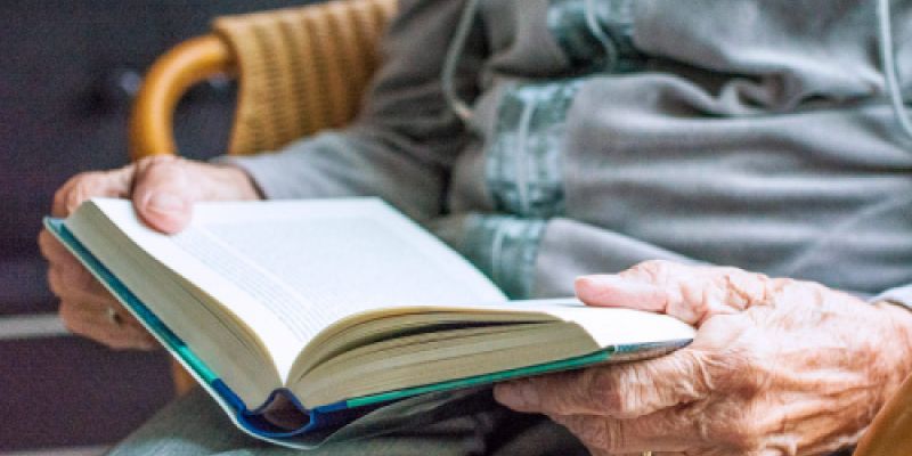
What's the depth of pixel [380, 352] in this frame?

Maybe 56.7 cm.

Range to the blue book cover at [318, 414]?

It's 58.9 cm away.

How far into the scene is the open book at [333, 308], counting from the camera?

The open book at [333, 308] sits about 63.4 cm away.

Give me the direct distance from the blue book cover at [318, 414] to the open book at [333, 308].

Estimated: 6.0 cm.

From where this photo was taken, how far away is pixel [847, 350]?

About 62.3 cm.

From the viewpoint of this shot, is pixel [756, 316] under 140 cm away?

yes

